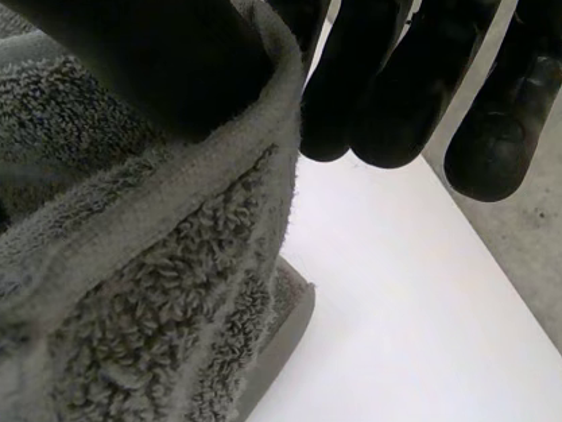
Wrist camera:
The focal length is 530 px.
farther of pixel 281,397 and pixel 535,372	Pixel 535,372
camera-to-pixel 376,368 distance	38.0 centimetres
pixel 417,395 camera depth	39.0 centimetres
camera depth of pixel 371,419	34.5 centimetres
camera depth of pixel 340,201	49.2 centimetres
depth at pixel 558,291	60.1 centimetres
